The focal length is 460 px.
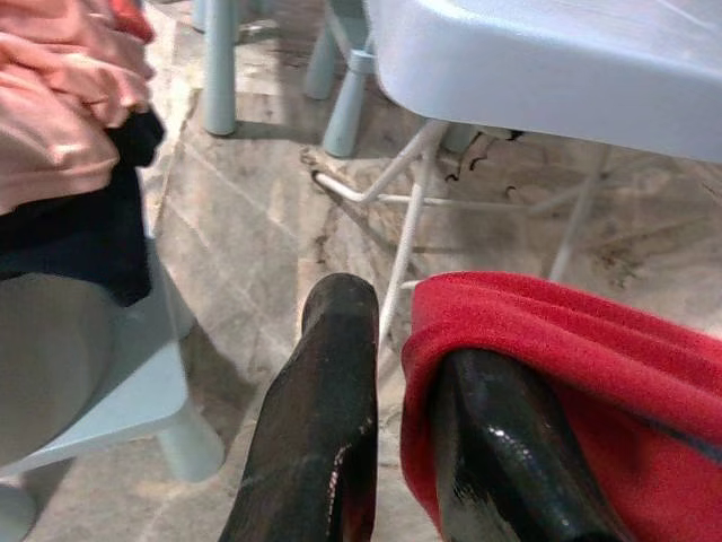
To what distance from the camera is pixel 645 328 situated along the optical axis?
0.07m

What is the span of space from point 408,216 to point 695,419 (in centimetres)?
69.6

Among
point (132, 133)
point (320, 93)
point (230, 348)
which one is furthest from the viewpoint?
point (320, 93)

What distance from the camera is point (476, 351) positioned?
0.212 ft

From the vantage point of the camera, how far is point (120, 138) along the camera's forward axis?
0.964 ft

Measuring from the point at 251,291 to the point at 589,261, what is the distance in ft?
2.70

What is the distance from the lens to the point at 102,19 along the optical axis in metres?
0.30

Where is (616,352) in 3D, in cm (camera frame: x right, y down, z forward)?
(3.8, 1.2, 6.8)

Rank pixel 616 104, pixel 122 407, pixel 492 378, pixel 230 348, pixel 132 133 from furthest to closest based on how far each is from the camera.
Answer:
pixel 230 348, pixel 122 407, pixel 132 133, pixel 616 104, pixel 492 378

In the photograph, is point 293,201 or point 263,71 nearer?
point 293,201

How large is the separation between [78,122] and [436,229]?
0.89 metres

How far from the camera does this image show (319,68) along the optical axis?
1.22m

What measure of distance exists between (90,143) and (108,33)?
9.9 cm

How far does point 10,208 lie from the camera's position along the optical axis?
0.705ft

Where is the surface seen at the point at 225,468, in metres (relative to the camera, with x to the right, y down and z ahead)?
(-0.215, 0.306, 0.703)

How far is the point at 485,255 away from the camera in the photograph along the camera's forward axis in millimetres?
1067

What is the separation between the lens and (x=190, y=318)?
808 millimetres

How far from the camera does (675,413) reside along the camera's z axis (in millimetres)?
62

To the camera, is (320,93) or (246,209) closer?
(246,209)

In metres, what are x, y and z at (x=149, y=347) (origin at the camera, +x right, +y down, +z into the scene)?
(-0.242, 0.087, 0.515)

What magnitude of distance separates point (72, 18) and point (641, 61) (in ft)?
1.00

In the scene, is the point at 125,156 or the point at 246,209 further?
the point at 246,209

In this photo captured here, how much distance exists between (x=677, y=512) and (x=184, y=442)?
59.9 centimetres
